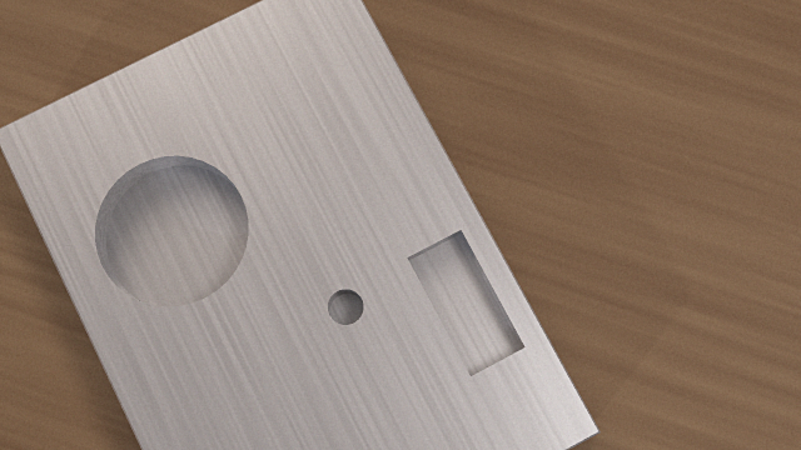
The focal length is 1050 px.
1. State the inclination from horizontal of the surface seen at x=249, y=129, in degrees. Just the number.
0
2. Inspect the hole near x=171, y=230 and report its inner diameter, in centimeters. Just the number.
4
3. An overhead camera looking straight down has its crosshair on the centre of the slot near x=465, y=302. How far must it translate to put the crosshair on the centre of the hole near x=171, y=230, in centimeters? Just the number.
8
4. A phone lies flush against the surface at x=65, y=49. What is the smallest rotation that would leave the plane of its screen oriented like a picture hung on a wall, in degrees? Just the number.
90
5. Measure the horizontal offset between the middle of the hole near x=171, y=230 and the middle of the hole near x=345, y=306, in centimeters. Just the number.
5
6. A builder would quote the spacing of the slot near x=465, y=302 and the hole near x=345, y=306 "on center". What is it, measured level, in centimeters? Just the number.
3
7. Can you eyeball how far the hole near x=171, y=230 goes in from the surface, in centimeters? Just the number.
1
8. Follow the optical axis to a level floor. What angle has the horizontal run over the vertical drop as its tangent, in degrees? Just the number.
11
